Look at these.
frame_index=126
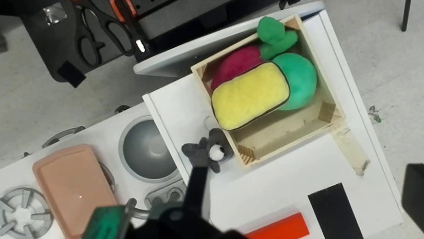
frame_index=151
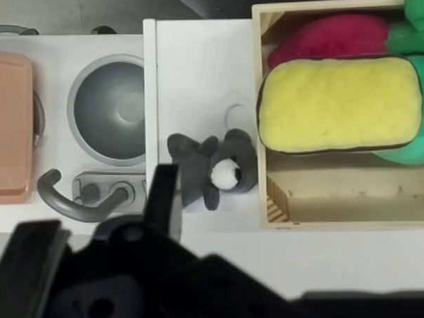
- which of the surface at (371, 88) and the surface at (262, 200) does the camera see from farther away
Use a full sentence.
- Given the surface at (371, 88) and the surface at (262, 200), the farther one from the lens is the surface at (262, 200).
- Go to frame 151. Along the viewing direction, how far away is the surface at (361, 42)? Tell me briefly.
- The surface at (361, 42) is at a depth of 27.7 cm.
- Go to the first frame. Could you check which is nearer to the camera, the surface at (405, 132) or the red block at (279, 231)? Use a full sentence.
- Of the red block at (279, 231) and the surface at (405, 132), the one nearer the lens is the red block at (279, 231).
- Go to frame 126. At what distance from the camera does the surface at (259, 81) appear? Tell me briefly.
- The surface at (259, 81) is at a depth of 35.7 cm.
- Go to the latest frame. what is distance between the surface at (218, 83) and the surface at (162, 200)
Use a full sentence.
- The distance of the surface at (218, 83) from the surface at (162, 200) is about 22.6 cm.
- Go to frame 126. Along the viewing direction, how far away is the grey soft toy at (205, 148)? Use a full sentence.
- The depth of the grey soft toy at (205, 148) is 44.0 cm.
